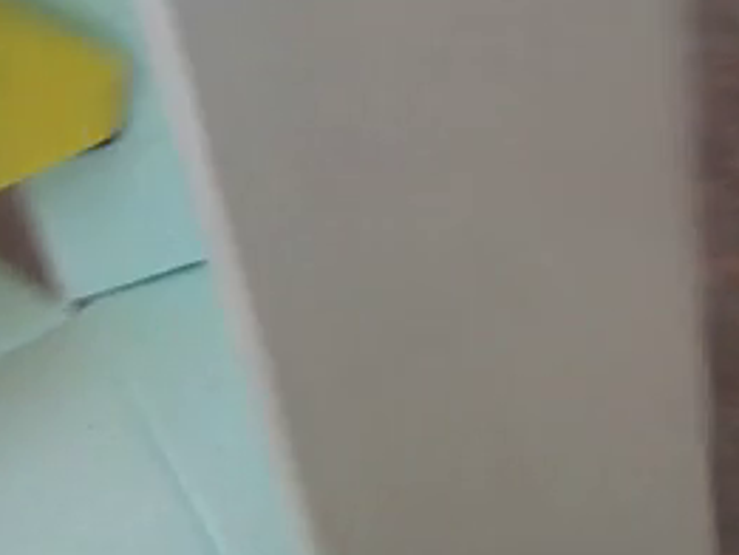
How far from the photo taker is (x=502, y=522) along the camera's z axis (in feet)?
0.326

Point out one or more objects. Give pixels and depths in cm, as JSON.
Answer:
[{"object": "upright white-backed wall", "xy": [417, 196], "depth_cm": 8.3}]

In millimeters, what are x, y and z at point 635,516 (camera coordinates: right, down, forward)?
(26, 24, 109)

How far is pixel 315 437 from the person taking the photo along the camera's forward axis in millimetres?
86

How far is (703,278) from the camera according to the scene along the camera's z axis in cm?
36.2

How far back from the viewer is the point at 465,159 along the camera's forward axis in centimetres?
8.4

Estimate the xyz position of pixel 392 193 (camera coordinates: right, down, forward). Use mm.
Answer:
(2, -6, 82)

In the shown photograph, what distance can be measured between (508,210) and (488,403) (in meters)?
0.017

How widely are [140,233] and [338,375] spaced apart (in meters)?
0.149

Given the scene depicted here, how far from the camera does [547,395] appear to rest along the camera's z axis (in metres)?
0.096

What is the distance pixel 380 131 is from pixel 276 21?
0.011 metres

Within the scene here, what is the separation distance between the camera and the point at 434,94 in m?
0.082

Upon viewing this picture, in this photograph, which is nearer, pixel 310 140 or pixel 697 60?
pixel 310 140

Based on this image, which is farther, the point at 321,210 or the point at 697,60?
the point at 697,60

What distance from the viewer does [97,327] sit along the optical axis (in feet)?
0.751

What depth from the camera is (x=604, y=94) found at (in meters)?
0.089
